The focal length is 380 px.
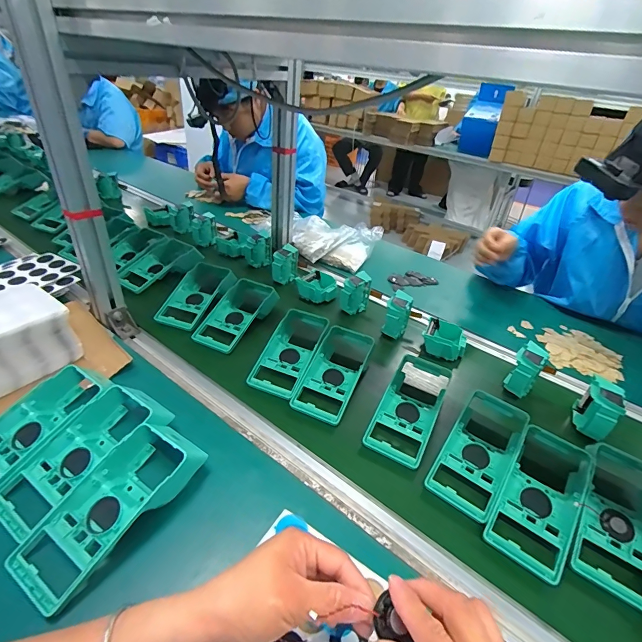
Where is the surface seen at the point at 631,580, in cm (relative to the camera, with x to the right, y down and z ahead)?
(34.5, 28.9, 41.8)

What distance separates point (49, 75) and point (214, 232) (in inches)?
21.83

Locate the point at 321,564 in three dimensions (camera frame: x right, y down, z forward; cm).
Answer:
(0.0, 17.6, 27.1)

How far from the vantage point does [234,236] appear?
1024 millimetres

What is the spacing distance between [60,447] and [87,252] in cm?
31.3

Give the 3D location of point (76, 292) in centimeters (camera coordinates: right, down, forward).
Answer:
(-48.8, -5.6, 75.0)

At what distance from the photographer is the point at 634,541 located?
1.432 feet

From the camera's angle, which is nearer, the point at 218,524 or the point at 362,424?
the point at 218,524

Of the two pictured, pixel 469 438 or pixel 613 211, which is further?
pixel 613 211

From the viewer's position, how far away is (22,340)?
52.1 cm

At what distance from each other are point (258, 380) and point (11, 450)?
12.46 inches

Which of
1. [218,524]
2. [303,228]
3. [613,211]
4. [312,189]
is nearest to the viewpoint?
[218,524]

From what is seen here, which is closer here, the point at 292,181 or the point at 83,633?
the point at 83,633

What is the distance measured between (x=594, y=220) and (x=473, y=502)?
0.709 meters

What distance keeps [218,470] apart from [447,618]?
31.2 cm

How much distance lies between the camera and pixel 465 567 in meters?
0.411

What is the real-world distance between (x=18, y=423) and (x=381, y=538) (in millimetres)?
471

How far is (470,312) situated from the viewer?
85.5cm

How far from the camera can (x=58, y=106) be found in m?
0.489

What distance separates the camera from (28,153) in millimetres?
1619

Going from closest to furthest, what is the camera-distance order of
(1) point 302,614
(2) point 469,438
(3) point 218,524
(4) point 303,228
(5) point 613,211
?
1. (1) point 302,614
2. (3) point 218,524
3. (2) point 469,438
4. (5) point 613,211
5. (4) point 303,228

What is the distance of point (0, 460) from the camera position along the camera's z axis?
1.463ft

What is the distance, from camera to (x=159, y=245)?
0.887 m
